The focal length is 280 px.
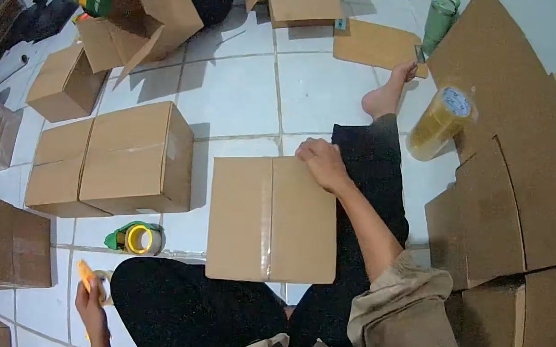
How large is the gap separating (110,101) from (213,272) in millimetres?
712

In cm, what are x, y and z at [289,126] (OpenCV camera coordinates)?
(3.3, -12.6, 75.2)

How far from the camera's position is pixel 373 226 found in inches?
15.47

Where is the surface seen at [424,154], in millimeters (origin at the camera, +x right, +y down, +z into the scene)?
(391, -58, 672)

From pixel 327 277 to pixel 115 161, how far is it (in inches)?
19.53

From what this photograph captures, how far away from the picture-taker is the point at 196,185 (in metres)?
0.706

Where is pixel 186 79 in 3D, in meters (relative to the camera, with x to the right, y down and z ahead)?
(-0.284, -0.309, 0.833)

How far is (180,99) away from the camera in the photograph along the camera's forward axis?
803mm

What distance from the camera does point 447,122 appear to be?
534 millimetres

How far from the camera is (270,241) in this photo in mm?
468

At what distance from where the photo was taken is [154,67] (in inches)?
33.11

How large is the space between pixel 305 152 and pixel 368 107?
1.188ft

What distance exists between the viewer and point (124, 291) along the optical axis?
1.460 ft

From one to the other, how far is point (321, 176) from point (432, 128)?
33.8 cm

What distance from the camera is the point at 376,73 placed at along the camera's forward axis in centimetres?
81.0

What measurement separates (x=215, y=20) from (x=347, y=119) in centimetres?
62.2

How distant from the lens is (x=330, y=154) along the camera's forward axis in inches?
18.45
